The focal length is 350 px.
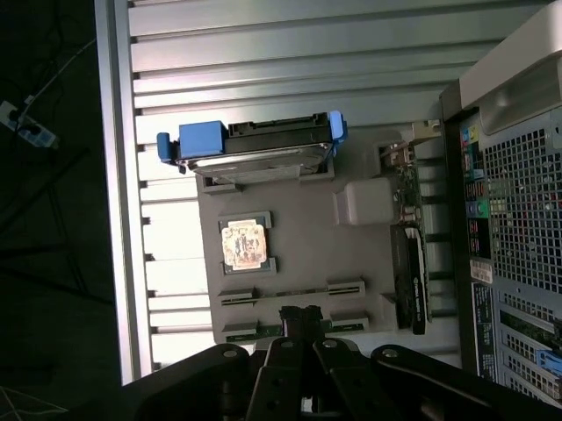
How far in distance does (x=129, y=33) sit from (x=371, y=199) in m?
0.330

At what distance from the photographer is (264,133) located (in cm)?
21.2

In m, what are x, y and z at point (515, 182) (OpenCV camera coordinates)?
(0.180, -0.024, 0.261)

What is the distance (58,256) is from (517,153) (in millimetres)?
1358

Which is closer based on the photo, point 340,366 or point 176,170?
point 340,366

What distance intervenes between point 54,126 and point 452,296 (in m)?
1.360

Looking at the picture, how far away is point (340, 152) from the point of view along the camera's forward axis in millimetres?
355

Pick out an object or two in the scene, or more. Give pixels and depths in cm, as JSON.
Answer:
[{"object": "silver processor chip", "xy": [243, 244], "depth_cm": 34.6}, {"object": "blue bracket", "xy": [254, 148], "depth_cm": 21.3}]

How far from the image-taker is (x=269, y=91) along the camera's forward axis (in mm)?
368

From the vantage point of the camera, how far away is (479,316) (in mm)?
337

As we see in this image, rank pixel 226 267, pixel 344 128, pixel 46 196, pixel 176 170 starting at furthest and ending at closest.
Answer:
pixel 46 196 > pixel 176 170 > pixel 226 267 > pixel 344 128

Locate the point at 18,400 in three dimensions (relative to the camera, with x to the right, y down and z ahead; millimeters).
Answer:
(-945, 670, 1236)

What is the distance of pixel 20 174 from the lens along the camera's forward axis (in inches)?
47.96

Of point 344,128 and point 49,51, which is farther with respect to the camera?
point 49,51

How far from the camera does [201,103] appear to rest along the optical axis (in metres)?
0.371

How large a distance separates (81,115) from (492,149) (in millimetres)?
1302

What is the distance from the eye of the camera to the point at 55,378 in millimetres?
1223

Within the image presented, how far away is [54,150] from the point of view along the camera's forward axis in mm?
1209
